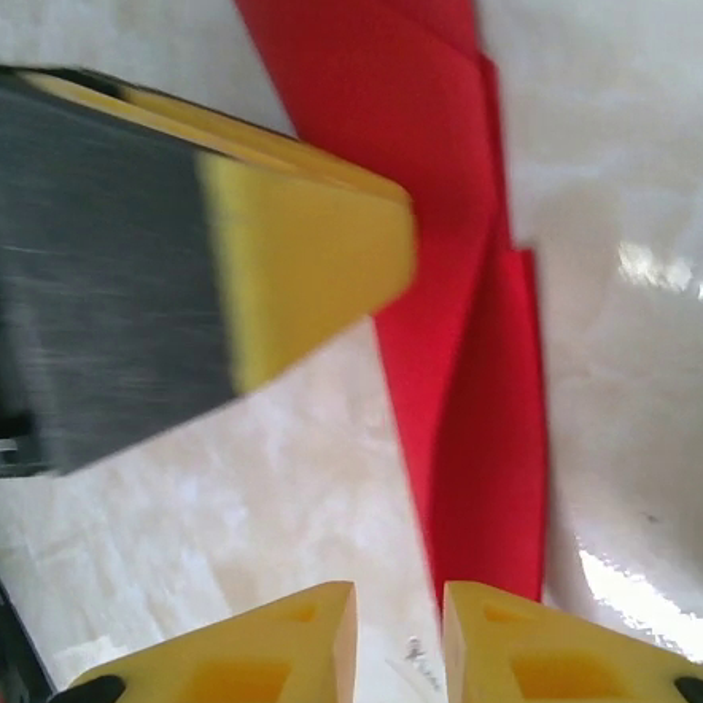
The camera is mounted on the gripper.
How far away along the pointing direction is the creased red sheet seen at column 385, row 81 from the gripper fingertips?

8.4 centimetres.

